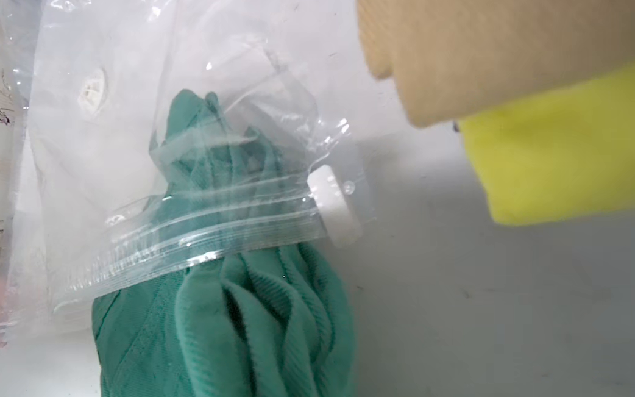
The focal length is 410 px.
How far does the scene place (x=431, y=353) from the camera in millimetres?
174

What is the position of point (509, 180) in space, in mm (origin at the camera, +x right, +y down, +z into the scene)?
(38, -3, 89)

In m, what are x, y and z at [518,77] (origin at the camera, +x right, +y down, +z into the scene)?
(0.031, -0.017, 0.072)

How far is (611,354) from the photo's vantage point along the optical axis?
14.3 centimetres

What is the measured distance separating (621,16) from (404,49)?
3.2 centimetres

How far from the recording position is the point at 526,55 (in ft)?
0.230

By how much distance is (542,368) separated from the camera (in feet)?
0.498

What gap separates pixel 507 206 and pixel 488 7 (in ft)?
0.123

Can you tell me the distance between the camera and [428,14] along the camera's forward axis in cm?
7.9

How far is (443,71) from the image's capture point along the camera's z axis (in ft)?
0.260

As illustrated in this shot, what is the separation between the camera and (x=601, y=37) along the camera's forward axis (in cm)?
6.5

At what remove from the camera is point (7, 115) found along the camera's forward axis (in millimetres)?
672

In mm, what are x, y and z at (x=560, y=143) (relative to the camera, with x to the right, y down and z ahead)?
(43, -9, 82)

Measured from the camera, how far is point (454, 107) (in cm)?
8.2
